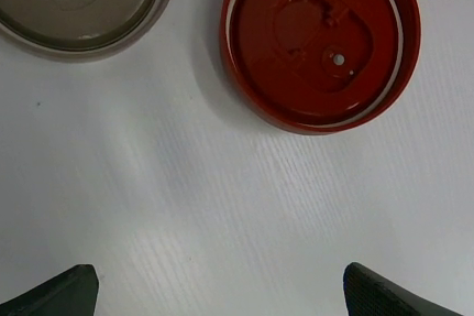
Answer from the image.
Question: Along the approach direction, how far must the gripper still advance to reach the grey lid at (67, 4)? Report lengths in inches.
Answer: 5.8in

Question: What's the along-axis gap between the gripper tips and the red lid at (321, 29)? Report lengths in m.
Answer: 0.170m

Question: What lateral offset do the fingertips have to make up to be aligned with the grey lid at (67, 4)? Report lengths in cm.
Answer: Left by 7.8cm

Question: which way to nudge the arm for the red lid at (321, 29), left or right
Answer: Right

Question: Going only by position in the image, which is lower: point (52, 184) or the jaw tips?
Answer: The jaw tips

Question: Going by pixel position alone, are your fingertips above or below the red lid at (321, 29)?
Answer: Below

